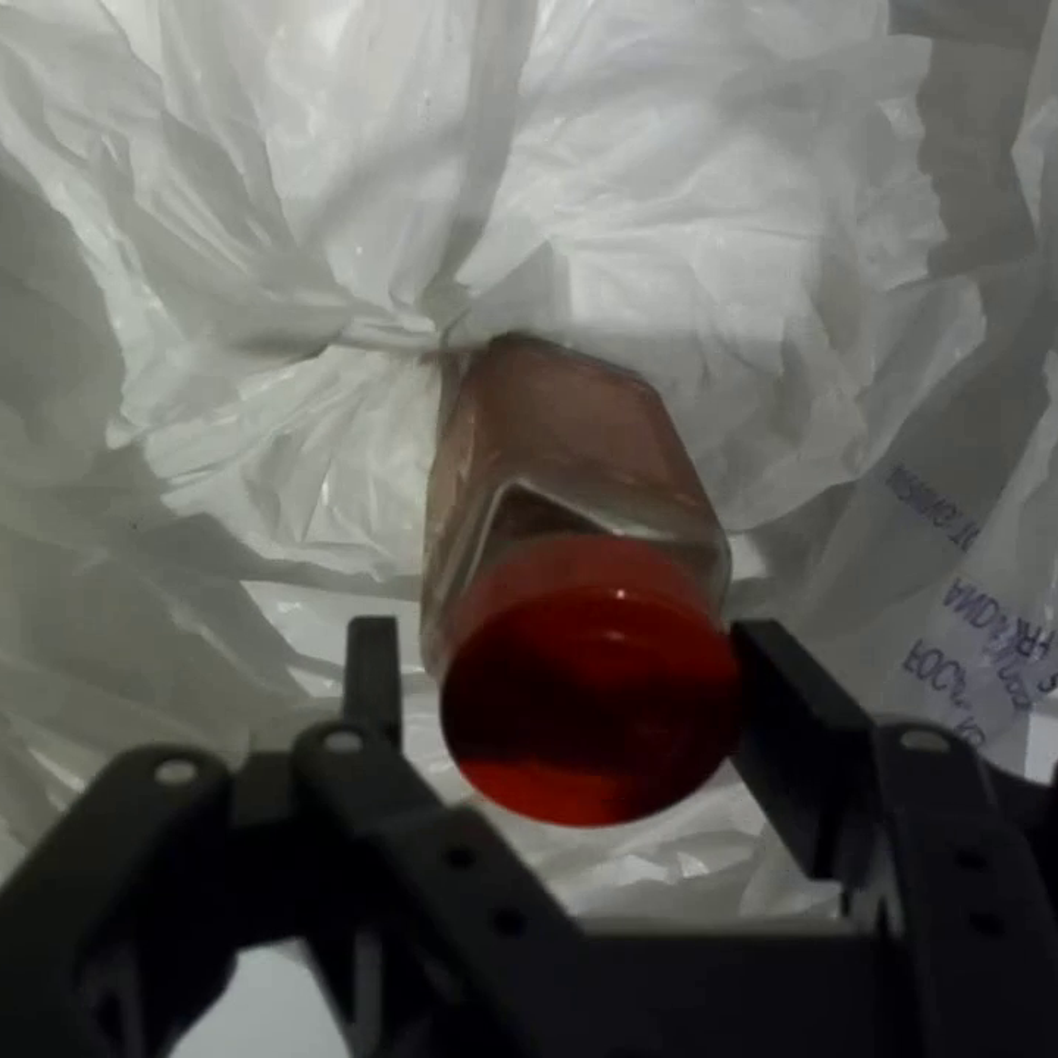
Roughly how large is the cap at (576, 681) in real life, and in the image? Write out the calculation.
Real size ≈ 4.1 cm
Edges: (444, 681), (738, 681)
Size in pixels = 738 - 444 = 294 px
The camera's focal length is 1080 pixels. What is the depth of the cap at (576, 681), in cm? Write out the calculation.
Distance from the camera = focal length × real size / size in pixels = 1080 × 4.1 / 294 = 15.1 cm
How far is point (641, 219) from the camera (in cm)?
21.8
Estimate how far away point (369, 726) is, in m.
0.128
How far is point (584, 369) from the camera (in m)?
0.221
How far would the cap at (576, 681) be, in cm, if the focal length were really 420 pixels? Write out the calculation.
Distance from the camera = focal length × real size / size in pixels = 420 × 4.1 / 294 = 5.9 cm
